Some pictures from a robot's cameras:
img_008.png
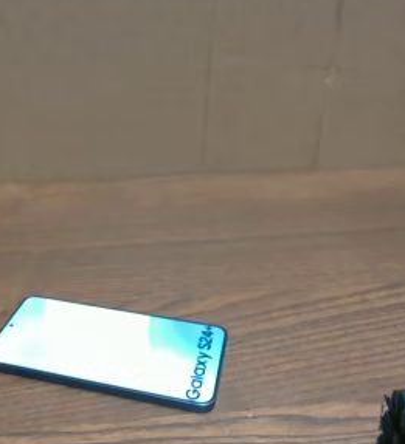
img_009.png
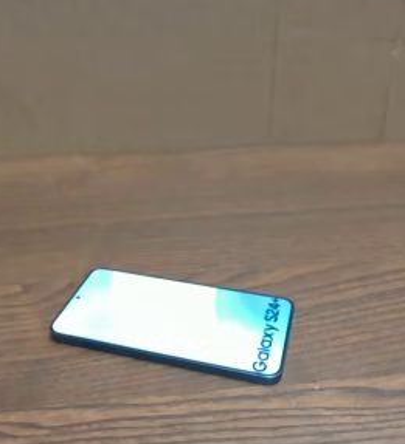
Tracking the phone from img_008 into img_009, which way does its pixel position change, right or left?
right
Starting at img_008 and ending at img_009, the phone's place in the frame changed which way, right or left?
right
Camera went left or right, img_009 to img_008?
right
